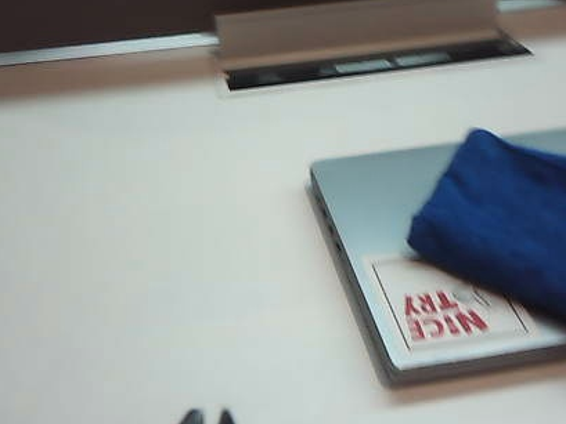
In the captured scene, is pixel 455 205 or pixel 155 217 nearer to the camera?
pixel 455 205

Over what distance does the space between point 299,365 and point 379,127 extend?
307 mm

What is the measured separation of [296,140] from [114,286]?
0.803 ft

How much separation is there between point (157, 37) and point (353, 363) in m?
0.53

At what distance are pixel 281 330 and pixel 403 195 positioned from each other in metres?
0.16

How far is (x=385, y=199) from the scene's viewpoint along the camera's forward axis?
503 millimetres

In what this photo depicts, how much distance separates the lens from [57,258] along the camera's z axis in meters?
0.49

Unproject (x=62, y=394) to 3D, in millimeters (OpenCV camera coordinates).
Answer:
(-134, 111, 388)

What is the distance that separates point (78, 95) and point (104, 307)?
1.138 ft

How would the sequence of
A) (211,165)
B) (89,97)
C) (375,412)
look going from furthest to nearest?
(89,97), (211,165), (375,412)

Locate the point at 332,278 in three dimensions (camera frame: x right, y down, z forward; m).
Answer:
(0.037, 0.049, 0.464)

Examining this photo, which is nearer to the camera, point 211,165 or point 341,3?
point 211,165

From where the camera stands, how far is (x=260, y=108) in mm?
672

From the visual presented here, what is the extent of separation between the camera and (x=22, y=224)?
0.52 meters

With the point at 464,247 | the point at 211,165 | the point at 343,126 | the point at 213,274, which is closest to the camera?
the point at 464,247

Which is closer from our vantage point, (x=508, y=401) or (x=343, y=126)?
(x=508, y=401)

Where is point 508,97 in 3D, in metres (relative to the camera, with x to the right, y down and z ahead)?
(0.242, -0.124, 0.676)

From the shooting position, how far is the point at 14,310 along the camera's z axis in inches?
17.52

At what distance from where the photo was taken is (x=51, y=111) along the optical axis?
26.80 inches

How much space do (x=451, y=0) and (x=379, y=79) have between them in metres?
0.17

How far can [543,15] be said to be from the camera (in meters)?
0.86

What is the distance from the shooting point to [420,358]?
379 mm

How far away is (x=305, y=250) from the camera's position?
0.49 m
